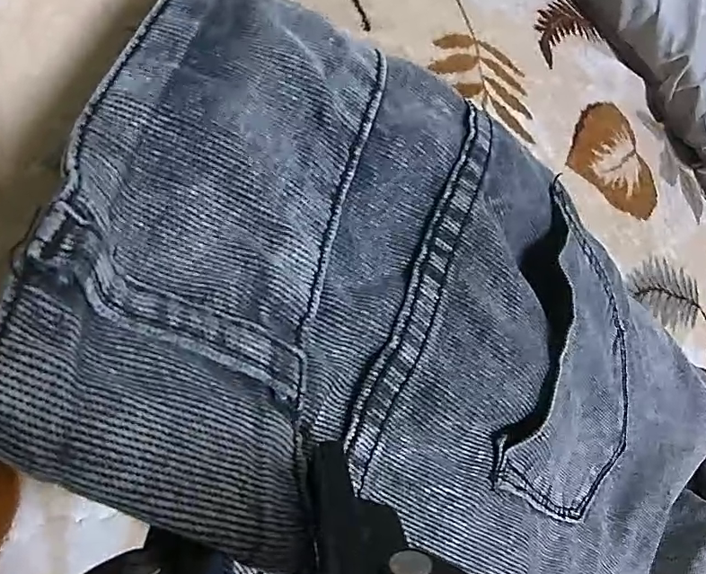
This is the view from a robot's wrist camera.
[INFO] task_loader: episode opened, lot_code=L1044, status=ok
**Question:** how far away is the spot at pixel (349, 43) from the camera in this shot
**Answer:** 16.6cm

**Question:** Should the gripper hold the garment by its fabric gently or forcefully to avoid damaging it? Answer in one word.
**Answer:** Gently

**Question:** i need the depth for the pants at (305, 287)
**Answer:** 13.5cm

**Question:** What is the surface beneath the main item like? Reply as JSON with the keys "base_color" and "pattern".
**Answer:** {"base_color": "cream", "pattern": "leaves"}

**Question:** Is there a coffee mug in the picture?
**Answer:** No, there is no coffee mug in view.

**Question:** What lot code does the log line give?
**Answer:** The lot code in the log line is L1044.

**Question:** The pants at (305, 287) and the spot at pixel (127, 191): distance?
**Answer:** 4.9cm

